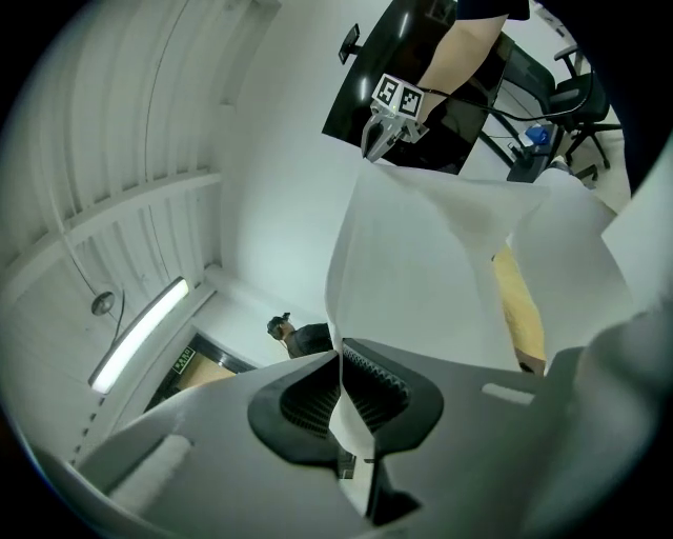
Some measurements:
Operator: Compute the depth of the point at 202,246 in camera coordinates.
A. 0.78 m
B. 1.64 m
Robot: B. 1.64 m
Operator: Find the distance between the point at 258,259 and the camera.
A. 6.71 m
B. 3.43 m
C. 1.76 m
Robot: C. 1.76 m
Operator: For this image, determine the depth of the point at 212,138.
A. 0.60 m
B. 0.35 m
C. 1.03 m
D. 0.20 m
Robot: C. 1.03 m
